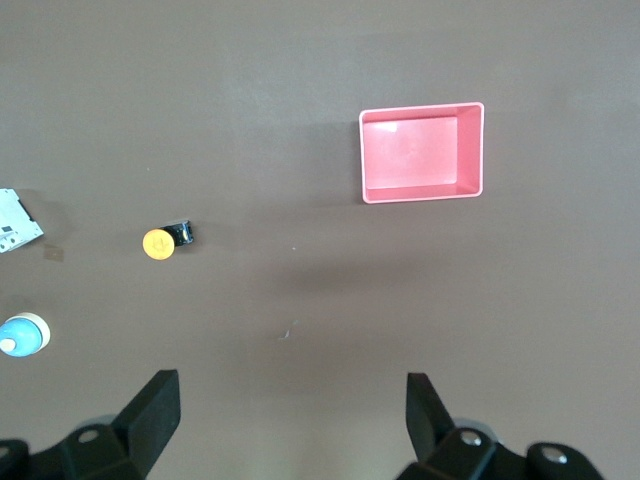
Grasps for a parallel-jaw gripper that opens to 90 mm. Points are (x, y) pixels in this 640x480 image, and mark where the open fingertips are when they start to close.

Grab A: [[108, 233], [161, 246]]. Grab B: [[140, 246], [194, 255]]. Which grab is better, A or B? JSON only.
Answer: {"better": "B", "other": "finger_hits_object"}

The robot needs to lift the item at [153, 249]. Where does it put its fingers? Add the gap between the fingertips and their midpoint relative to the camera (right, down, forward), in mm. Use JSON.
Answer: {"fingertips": [[155, 219], [180, 258]], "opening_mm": 59, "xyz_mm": [-202, -3, 505]}

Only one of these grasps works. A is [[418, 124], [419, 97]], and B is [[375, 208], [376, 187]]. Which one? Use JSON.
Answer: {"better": "A", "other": "off_balance"}

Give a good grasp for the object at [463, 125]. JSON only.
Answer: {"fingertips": [[416, 184], [416, 205]]}

